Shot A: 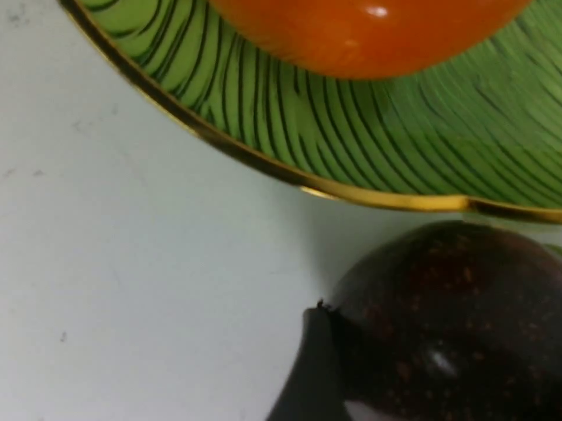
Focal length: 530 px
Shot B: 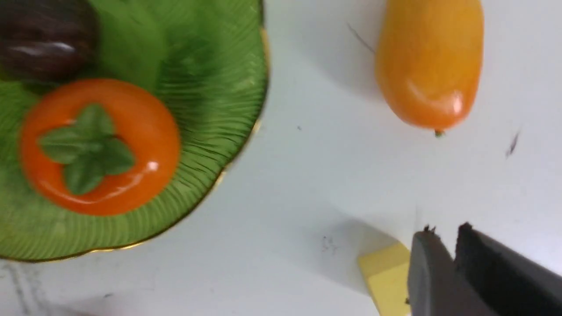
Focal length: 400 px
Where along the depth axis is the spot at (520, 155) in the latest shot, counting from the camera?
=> around 30.1 cm
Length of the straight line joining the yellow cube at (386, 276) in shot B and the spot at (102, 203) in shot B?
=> around 18.3 cm
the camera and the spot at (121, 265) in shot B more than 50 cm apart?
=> no
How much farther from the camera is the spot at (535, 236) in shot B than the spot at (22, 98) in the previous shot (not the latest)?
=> 17.2 cm
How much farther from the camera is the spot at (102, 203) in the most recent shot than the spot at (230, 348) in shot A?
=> 6.8 cm
